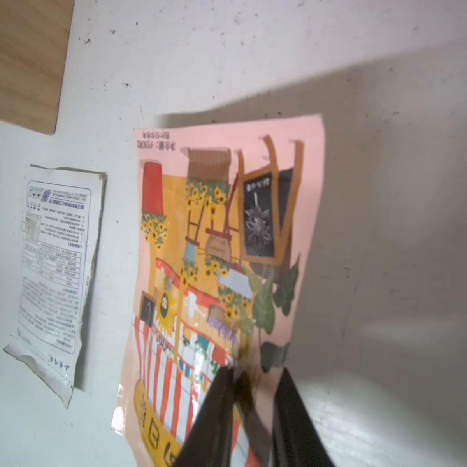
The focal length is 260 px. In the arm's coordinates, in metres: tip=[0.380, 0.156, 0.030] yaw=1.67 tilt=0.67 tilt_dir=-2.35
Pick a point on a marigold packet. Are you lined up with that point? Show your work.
Marigold packet: pixel (230, 182)
Going straight down, the gripper lands at: (249, 381)
Offset right in the picture ≈ -0.008 m
Offset up in the picture ≈ 0.069 m
Picture right, in the arm's axes = (cos(yaw), sin(yaw)) = (cos(1.67), sin(1.67)) = (-0.099, 0.995)
Picture up, in the arm's axes = (-sin(yaw), cos(yaw)) = (-0.995, -0.099)
Move = offset right × picture right + offset up × picture up = -0.008 × (-0.099, 0.995) + 0.069 × (-0.995, -0.099) = (-0.068, -0.015) m
Target = tip + move = (0.380, 0.156) + (-0.068, -0.015) = (0.312, 0.141) m
Length of the move = √((-0.068)² + (-0.015)²) = 0.070 m
Lined up (within 0.02 m)? 0.070 ≥ 0.02, so no
